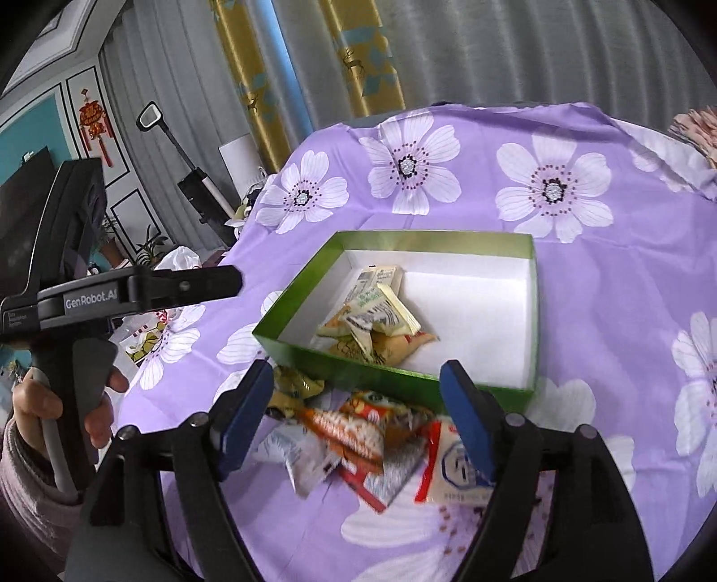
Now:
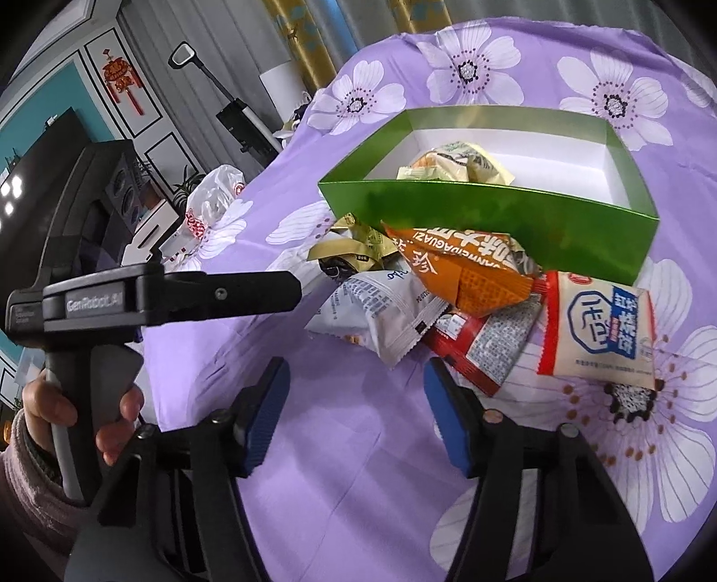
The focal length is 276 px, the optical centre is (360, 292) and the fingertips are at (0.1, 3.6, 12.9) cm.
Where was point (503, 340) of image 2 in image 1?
[389, 476]
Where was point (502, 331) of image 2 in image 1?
[388, 470]
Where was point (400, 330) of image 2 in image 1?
[311, 472]
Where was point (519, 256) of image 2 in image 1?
[405, 417]
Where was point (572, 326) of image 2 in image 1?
[445, 469]
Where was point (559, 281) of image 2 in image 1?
[440, 432]
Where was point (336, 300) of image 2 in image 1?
[267, 444]
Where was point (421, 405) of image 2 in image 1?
[332, 515]
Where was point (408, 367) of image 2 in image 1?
[323, 489]
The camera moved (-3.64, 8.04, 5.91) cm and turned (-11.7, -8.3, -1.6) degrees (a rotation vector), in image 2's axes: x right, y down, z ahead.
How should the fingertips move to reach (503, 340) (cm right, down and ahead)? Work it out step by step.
Same point in image 1: (389, 476)
Lens distortion: too large to triangulate
Estimated depth: about 14.2 cm
Right of the camera: about 8.3 cm
Down from the camera: about 2.8 cm
Offset = (right, down, depth) - fingertips = (8.3, 2.8, 14.2) - (0.1, 3.6, 12.9) = (8.2, -0.8, 1.3) cm
If I closed now, would that point be between the fingertips? no
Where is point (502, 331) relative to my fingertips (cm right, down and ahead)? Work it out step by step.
Same point in image 1: (388, 470)
Lens distortion: too large to triangulate
Estimated depth: about 14.4 cm
Right of the camera: about 8.3 cm
Down from the camera: about 2.3 cm
Offset = (right, down, depth) - fingertips = (8.3, 2.3, 14.4) - (0.1, 3.6, 12.9) = (8.2, -1.3, 1.5) cm
If I closed now, would that point be between the fingertips? no
